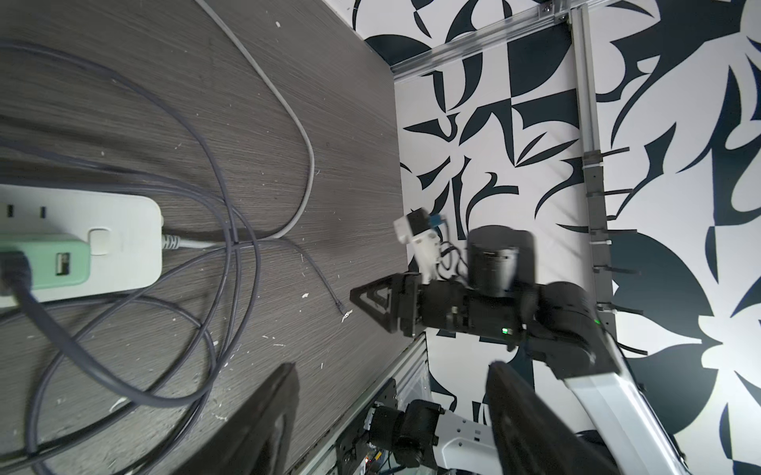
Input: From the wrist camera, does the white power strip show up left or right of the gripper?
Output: left
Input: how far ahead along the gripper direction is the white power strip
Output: approximately 0.127 meters
